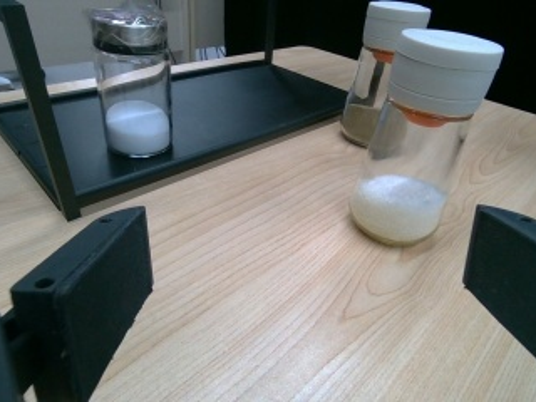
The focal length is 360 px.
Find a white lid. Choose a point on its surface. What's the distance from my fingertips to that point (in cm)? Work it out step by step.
Where the fingertips would meet: pixel (301, 222), depth ≈ 11.2 cm
White lid: pixel (392, 24), depth ≈ 32.4 cm
Ahead = object depth − fingertip depth = 32.4 − 11.2 = 21.2 cm
Right of the fingertips ≈ 10.3 cm
Down from the fingertips ≈ -16.5 cm
Distance = √(ahead² + right² + down²) = √(21.2² + 10.3² + (-16.5)²) = 28.8 cm
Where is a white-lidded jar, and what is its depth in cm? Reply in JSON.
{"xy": [446, 62], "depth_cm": 18.9}
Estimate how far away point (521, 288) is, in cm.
7.9
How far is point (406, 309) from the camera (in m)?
0.214
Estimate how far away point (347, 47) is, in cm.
91.8
